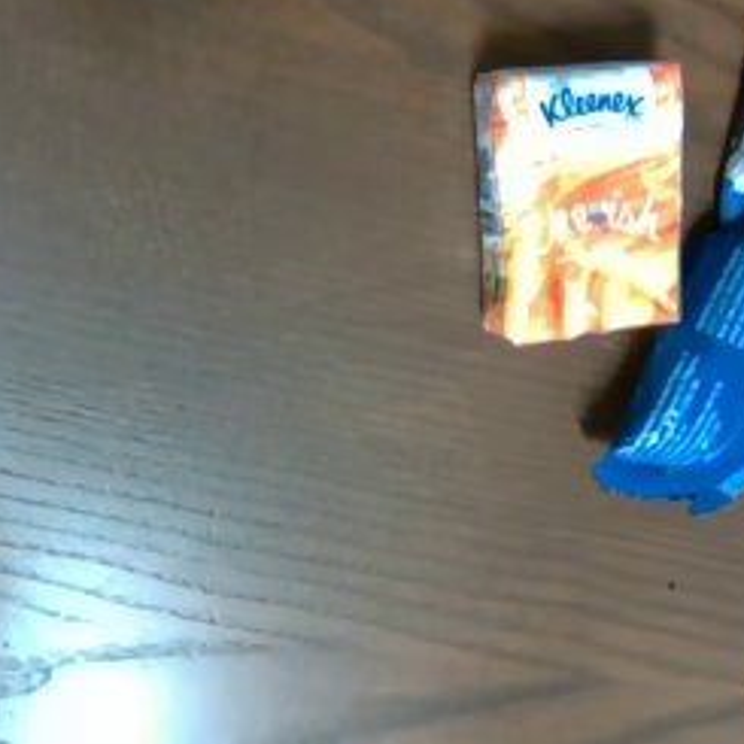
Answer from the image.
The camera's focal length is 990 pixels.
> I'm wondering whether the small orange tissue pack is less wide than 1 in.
no
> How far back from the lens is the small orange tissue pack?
around 10.3 in
